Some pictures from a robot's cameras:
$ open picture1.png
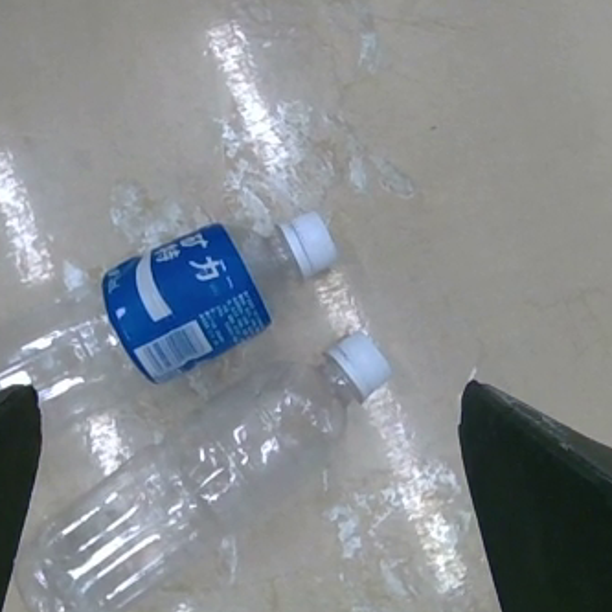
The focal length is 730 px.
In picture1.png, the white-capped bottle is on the left.
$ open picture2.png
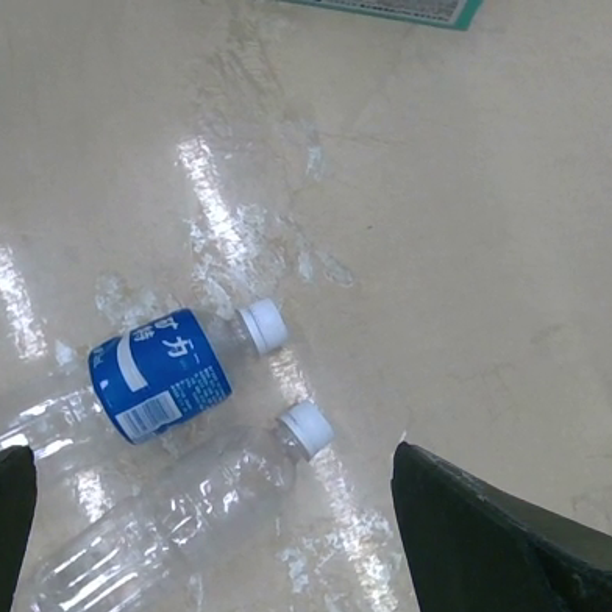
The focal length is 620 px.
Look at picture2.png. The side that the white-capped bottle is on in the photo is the left.
